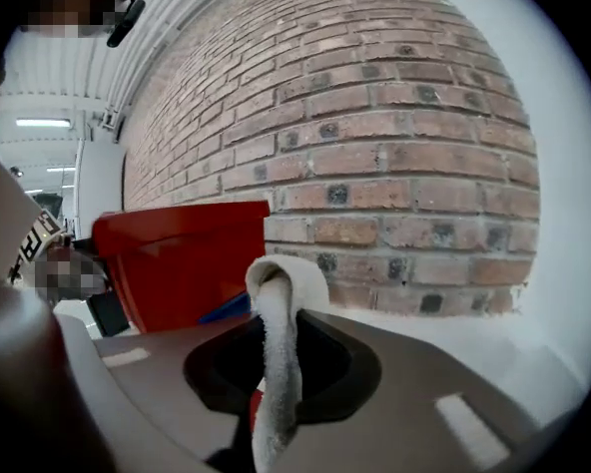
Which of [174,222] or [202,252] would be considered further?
[202,252]

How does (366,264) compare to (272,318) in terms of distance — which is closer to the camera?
(272,318)

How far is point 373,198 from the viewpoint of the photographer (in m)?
0.227

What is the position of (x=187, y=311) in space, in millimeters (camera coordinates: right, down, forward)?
(-104, 73, 116)

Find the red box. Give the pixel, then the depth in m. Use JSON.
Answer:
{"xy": [186, 261], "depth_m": 0.116}

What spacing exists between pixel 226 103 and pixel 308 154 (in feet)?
1.056

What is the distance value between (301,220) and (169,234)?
0.222 metres

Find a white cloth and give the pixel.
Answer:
(275,356)

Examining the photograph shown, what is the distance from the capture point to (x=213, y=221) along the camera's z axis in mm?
131

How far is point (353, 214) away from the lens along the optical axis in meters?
0.244

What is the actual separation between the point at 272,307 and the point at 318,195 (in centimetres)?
22.1

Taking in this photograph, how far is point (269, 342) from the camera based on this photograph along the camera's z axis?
0.079m

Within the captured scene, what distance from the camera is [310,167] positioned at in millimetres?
261

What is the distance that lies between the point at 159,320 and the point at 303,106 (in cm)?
38.7

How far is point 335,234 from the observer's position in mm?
262

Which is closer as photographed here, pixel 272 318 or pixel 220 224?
pixel 272 318

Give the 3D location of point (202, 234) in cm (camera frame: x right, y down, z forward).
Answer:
(-8.9, -0.2, 13.0)

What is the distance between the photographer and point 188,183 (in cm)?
43.0

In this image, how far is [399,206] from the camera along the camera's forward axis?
0.695 ft
